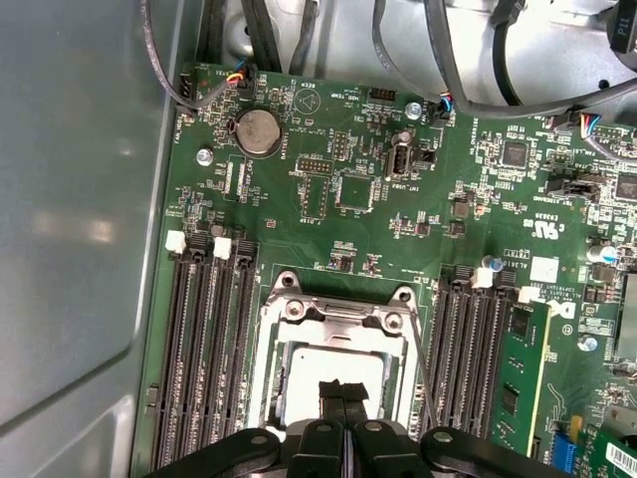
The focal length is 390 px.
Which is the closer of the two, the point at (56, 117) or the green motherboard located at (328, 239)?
the point at (56, 117)
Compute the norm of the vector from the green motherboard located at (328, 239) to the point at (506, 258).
~3.4 inches
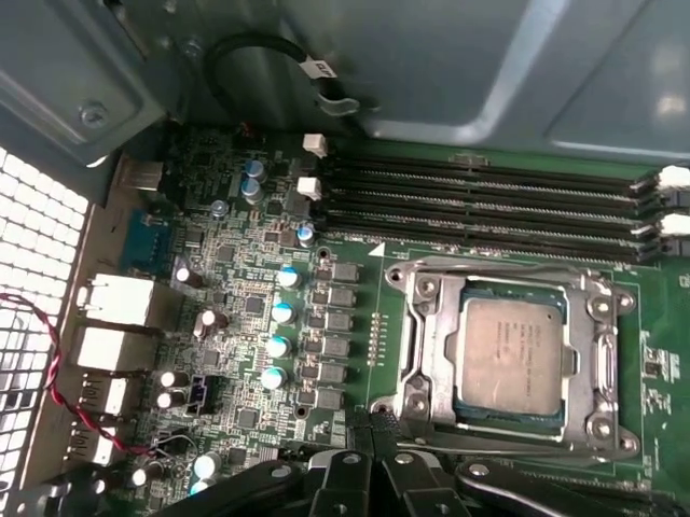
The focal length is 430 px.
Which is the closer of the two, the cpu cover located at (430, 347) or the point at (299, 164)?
the cpu cover located at (430, 347)
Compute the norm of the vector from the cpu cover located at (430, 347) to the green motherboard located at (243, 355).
~3.0 inches
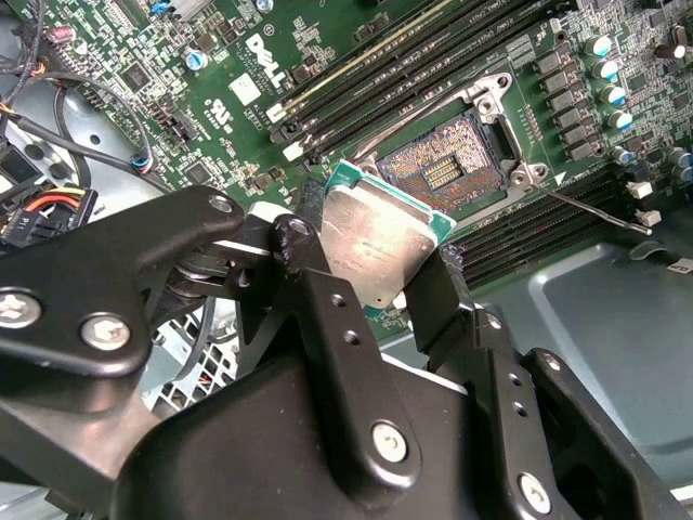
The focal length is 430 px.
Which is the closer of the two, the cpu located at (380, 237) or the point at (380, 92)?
the cpu located at (380, 237)
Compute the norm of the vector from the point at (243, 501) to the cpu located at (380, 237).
~3.9 inches
